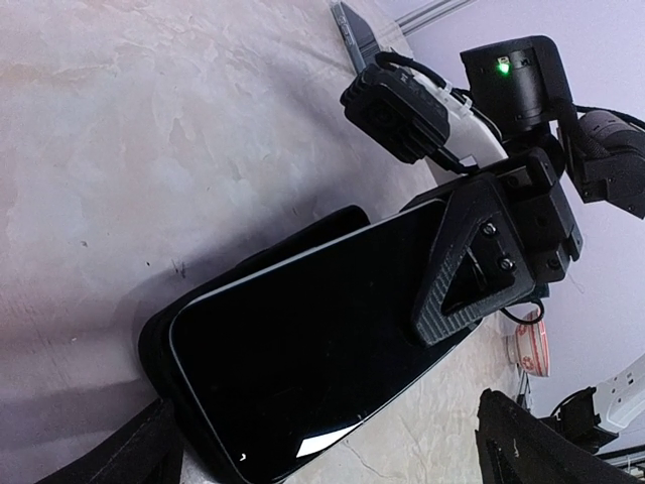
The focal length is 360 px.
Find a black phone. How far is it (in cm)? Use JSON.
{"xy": [285, 352], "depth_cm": 11.4}
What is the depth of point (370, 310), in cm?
13.5
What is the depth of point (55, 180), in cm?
8.9
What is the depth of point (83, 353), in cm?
8.3
